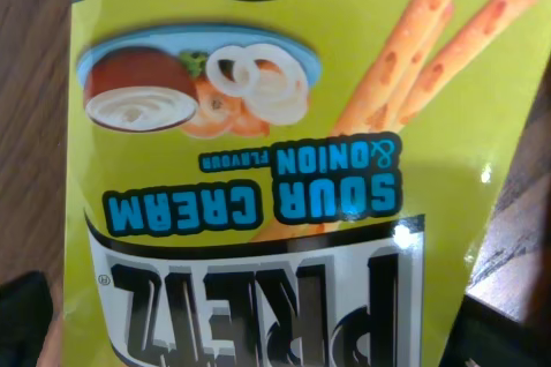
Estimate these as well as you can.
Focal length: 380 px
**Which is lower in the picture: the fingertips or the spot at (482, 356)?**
the spot at (482, 356)

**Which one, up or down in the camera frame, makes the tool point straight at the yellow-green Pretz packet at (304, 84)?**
up

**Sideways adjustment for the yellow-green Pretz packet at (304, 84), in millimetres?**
right by 14

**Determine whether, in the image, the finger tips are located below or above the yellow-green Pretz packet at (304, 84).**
below

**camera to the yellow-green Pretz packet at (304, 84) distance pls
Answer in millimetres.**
61

